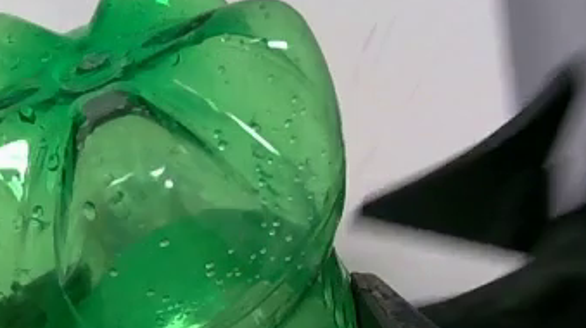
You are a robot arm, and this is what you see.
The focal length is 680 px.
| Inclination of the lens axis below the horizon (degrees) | 54° |
